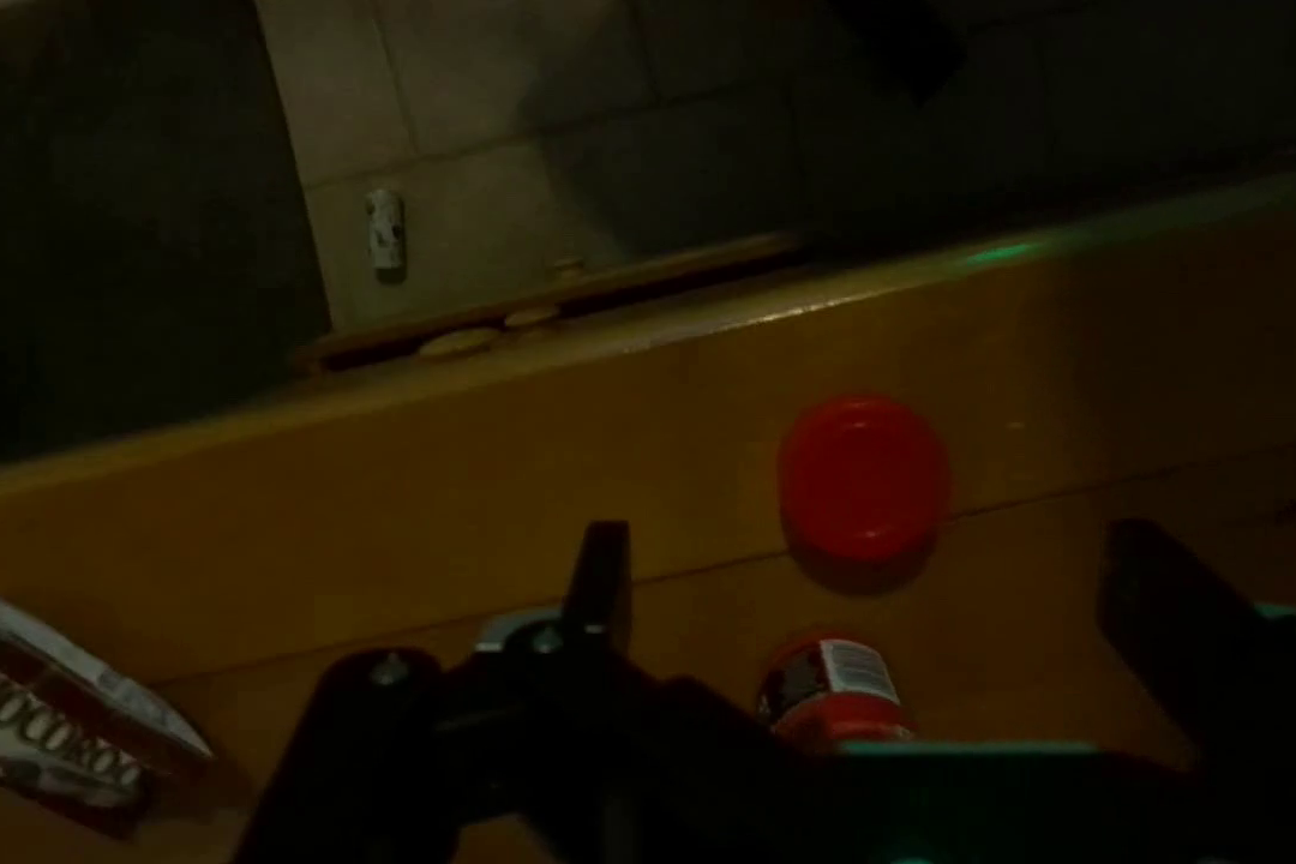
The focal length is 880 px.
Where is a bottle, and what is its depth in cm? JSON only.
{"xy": [833, 693], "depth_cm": 26.8}
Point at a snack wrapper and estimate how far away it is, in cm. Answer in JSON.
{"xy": [51, 708], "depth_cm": 27.3}
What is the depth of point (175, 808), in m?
0.33
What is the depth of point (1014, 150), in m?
1.16
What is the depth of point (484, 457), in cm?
29.6
